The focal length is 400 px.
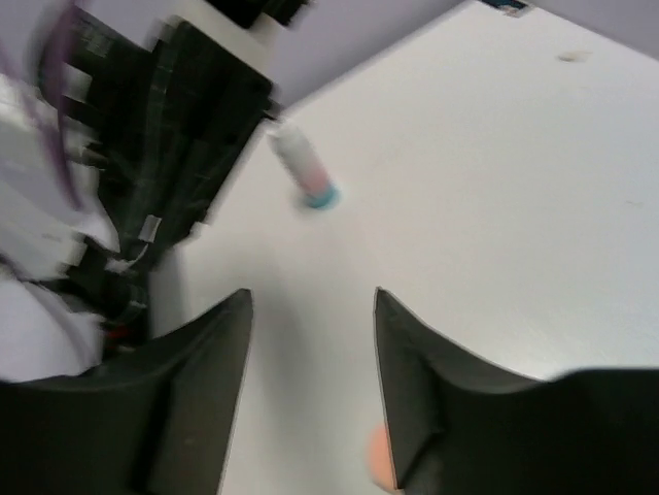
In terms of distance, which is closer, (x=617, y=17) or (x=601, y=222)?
(x=601, y=222)

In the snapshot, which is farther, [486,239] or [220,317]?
[486,239]

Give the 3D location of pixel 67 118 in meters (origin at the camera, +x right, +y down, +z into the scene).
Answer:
(-0.145, -0.075, 0.220)

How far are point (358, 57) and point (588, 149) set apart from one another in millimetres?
473

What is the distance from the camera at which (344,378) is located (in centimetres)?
42.3

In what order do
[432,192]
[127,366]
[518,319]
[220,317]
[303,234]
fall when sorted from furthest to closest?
[303,234]
[432,192]
[518,319]
[220,317]
[127,366]

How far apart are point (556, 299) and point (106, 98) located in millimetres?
402

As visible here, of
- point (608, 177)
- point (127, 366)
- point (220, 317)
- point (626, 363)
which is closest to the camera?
point (127, 366)

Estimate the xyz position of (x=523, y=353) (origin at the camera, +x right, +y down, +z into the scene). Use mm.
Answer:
(179, 92, 371)

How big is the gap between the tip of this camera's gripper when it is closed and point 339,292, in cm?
33.9

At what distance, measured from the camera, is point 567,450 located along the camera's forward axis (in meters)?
0.04

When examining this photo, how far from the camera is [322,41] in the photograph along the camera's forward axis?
2.413ft

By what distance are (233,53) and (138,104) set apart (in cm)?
5.7

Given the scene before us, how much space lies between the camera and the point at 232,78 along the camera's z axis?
0.682ft

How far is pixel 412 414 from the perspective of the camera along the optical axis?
0.300ft

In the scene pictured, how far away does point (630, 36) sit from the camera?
0.51 meters

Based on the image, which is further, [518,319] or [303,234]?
[303,234]

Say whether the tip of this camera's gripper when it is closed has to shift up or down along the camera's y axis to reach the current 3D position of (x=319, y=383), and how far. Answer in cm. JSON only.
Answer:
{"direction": "down", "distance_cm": 12.2}

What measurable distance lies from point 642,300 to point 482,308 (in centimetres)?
13.6

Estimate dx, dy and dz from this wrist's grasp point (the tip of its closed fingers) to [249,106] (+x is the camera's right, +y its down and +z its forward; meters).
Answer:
(-0.036, -0.095, 0.065)

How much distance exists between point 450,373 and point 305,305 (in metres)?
0.43

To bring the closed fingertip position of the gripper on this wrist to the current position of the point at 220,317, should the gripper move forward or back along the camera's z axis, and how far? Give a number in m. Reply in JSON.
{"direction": "back", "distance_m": 0.037}

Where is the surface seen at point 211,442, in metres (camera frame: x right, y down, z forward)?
(-0.031, 0.049, 0.104)

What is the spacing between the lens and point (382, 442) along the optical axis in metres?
0.38

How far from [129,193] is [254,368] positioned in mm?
337

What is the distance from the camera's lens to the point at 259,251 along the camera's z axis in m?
0.58

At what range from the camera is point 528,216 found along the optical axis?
0.45 m
